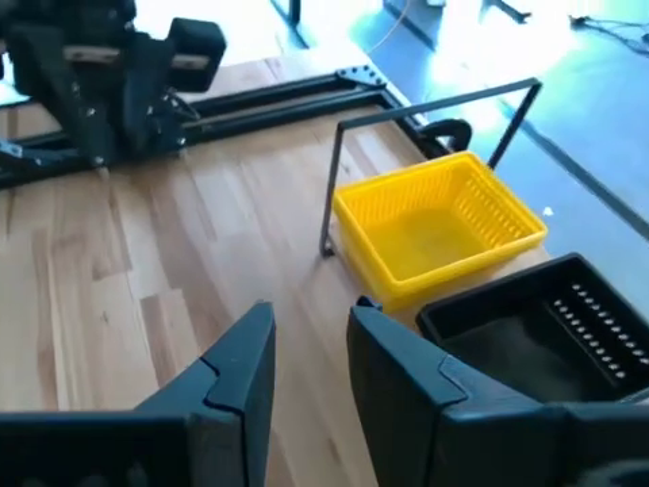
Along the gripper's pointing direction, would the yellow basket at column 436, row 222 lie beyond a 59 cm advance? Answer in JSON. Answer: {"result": false}
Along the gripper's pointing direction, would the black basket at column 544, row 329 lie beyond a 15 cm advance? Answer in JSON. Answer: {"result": true}
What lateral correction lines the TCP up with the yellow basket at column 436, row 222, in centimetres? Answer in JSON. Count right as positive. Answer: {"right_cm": 17.2}
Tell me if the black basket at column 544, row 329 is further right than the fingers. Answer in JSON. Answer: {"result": true}
